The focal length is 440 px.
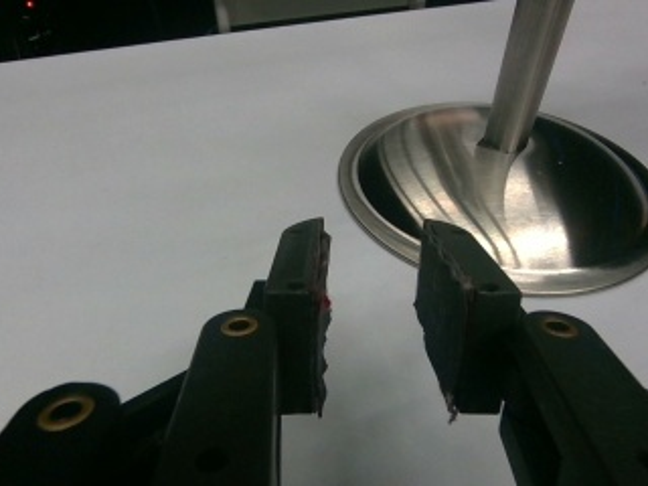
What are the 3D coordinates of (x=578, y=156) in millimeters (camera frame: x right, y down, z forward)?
(122, -41, 207)

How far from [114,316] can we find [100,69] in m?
0.238

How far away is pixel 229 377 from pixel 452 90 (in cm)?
26.8

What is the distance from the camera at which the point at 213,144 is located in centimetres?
23.9

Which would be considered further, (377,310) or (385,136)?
(385,136)

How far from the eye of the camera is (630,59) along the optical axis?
0.309 m

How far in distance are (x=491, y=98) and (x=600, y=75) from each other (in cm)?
8.7

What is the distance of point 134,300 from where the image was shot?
162mm

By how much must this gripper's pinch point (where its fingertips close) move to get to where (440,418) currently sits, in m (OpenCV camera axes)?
(0.022, 0.049, 0.015)

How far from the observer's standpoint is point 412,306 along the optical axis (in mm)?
155

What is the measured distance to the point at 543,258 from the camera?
0.546 ft

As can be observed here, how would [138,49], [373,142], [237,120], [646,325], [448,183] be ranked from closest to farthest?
[646,325], [448,183], [373,142], [237,120], [138,49]

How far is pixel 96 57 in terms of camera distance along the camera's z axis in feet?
1.103

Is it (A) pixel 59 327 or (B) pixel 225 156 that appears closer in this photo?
(A) pixel 59 327

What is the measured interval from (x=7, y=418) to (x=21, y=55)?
141.1 cm

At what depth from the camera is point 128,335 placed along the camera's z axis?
5.94 inches

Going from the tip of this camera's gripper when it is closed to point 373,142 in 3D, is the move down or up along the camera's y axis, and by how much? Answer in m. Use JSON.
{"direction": "up", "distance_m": 0.054}

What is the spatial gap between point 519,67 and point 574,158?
6.6cm

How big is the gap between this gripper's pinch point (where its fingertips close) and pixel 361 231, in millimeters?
74

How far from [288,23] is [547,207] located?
159.8 centimetres

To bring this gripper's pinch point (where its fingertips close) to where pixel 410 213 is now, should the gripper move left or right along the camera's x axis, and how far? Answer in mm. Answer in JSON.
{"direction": "right", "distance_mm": 25}

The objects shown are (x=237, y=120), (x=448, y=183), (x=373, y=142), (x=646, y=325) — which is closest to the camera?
(x=646, y=325)

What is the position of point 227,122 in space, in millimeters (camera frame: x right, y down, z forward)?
(-56, -70, 257)

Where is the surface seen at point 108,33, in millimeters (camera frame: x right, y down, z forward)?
(-780, -759, 1597)

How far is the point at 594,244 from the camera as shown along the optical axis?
170mm

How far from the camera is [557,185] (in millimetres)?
192
